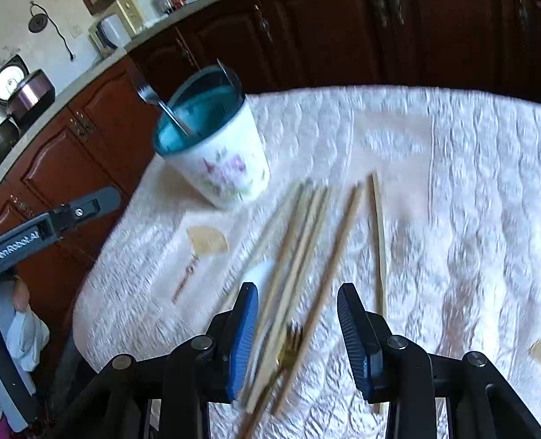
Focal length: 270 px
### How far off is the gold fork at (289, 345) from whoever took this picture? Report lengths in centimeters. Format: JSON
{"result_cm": 20.8}

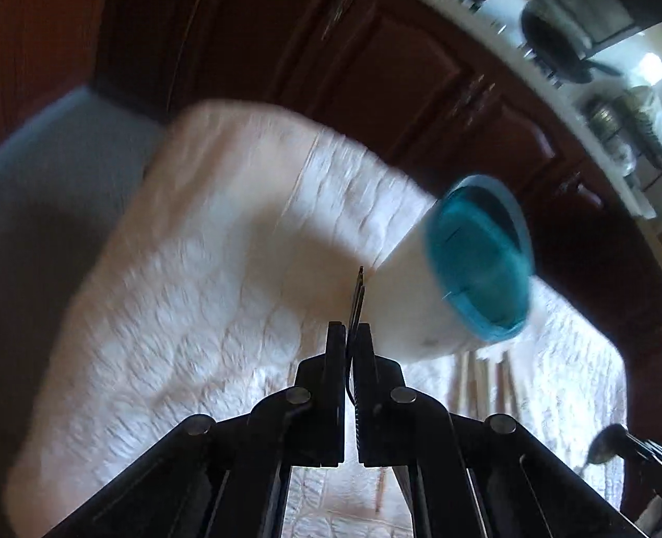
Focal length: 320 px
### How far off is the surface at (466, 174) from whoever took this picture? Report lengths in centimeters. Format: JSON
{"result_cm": 88.9}

